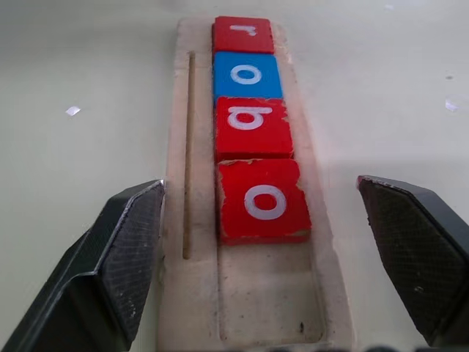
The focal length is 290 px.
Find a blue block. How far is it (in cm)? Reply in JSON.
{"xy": [243, 75], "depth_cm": 13.3}
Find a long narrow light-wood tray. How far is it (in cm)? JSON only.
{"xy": [246, 297], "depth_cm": 9.0}
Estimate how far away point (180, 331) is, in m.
0.08
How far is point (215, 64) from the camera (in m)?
0.14
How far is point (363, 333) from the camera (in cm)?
8.8
